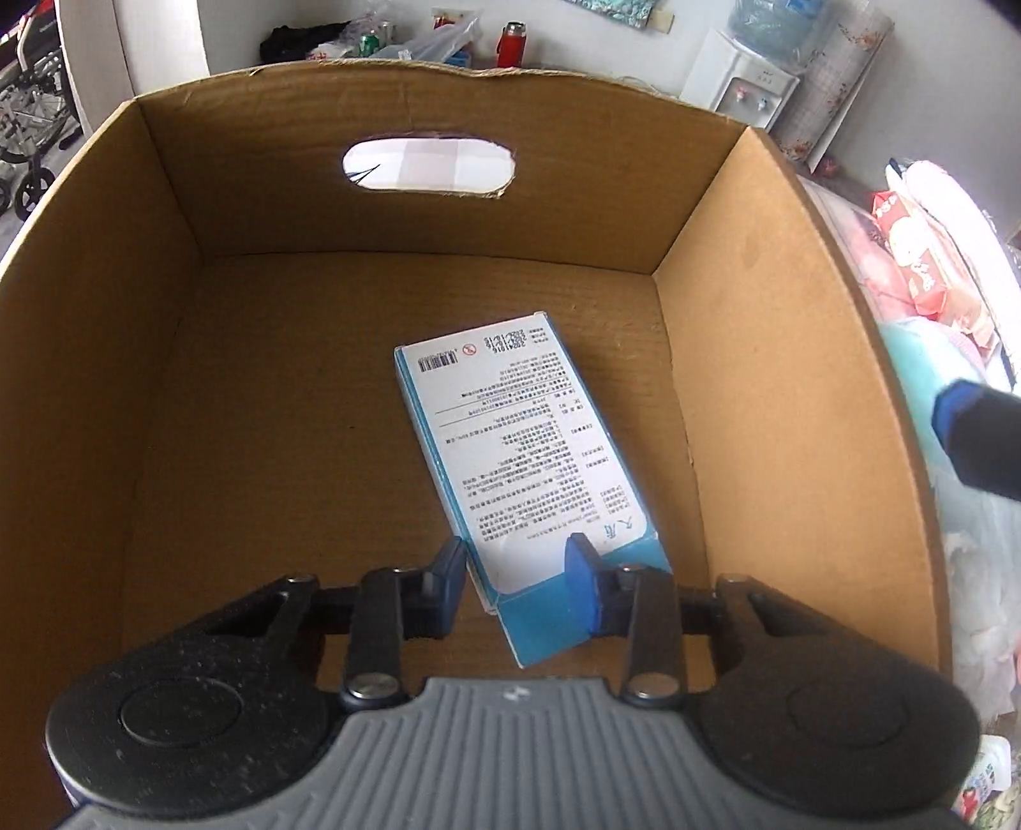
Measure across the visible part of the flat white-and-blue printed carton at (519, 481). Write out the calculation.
Real span ~ 6.7 cm
Opposite edges: (447, 515), (611, 439)
Span in the image = sqrt((611 - 447)**2 + (515 - 439)**2) = 181 px
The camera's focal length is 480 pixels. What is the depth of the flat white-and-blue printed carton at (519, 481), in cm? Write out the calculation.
Depth = focal length * real span / span in the image = 480 * 6.7 / 181 = 17.8 cm
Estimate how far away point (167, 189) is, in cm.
16.5
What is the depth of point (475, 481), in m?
0.16
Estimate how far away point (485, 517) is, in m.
0.16
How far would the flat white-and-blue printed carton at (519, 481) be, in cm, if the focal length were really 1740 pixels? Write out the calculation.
Depth = focal length * real span / span in the image = 1740 * 6.7 / 181 = 64.4 cm
